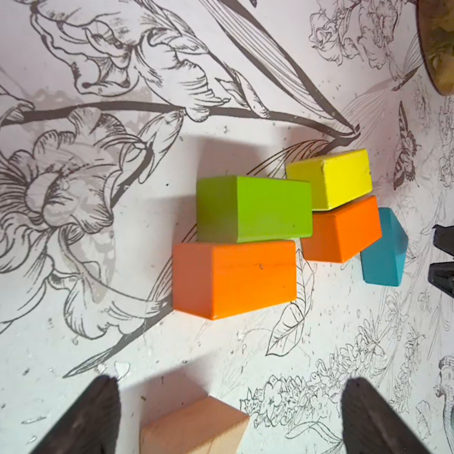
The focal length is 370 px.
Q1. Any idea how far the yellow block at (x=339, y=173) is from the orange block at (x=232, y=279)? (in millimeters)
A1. About 109 millimeters.

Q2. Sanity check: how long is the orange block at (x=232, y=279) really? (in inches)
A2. About 2.5 inches.

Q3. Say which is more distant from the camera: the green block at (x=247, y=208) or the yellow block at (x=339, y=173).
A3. The yellow block.

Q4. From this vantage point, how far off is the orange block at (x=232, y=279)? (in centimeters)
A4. About 16.7 centimeters.

